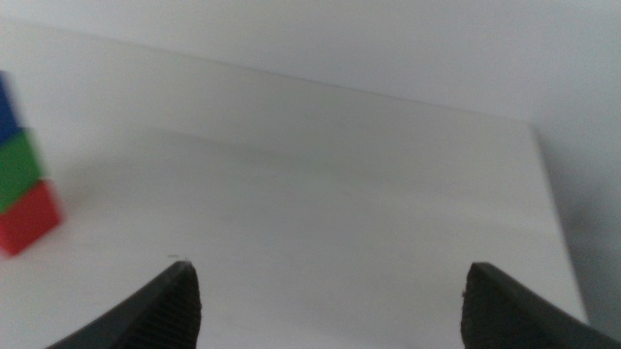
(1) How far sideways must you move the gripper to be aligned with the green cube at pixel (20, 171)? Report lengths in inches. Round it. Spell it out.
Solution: nine inches left
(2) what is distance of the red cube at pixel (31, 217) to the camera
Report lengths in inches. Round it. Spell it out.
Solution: fourteen inches
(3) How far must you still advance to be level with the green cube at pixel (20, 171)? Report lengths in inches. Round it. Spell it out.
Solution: nine inches
